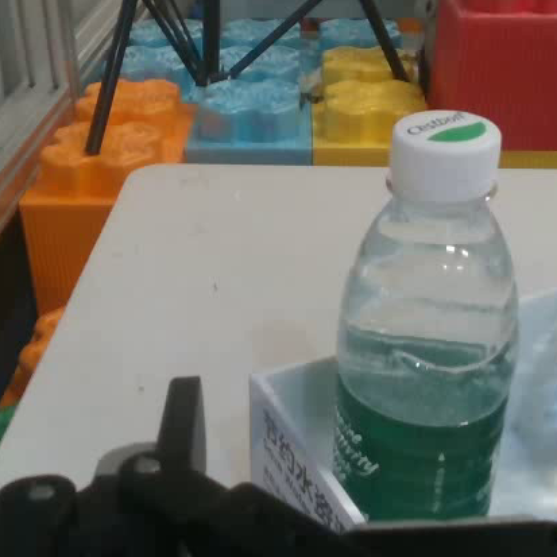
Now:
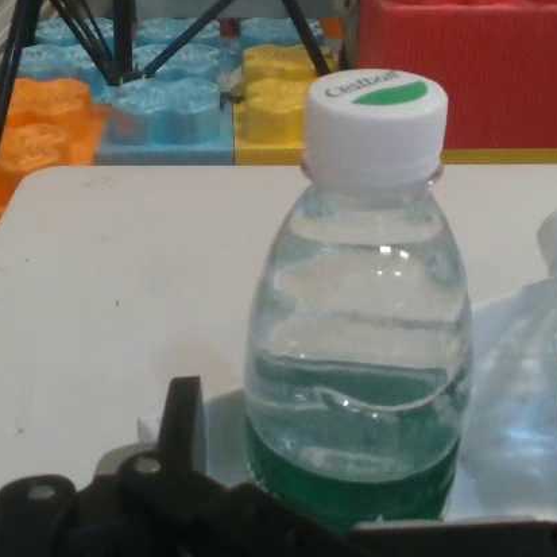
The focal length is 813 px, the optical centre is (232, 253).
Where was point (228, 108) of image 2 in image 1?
[307, 108]
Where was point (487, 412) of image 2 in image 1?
[538, 389]
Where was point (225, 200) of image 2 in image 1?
[308, 198]
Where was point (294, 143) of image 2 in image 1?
[370, 143]
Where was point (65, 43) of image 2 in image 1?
[155, 45]
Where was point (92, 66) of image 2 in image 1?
[181, 67]
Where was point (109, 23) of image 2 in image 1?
[197, 25]
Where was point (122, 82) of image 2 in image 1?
[209, 83]
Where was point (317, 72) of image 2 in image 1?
[393, 74]
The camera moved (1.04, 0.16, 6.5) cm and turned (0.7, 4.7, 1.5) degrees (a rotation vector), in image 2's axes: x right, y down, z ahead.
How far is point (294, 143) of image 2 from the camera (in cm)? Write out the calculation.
Same point in image 1: (370, 143)
Lens distortion: small
With the camera's turn undone = (370, 143) rotated by (-0.7, -4.7, -1.5) degrees = (299, 152)
Disparity in y = 152 - 143 = 9 px, too small to triangulate
Estimated depth: about 88.0 cm
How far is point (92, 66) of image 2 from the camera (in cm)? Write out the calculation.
Same point in image 1: (181, 67)
Lens distortion: small
With the camera's turn undone = (181, 67) rotated by (-0.7, -4.7, -1.5) degrees = (109, 78)
Disparity in x = 109 - 92 = 17 px
Pixels from centre = 109 - 232 = -123 px
Depth = (focal length * move right - pixels from centre * move ahead) / disparity = (813 * 1.04 - (-123) * 6.5) / 17 = (845.52 - (-799.5)) / 17 = 1645.02 / 17 = 96.8 cm
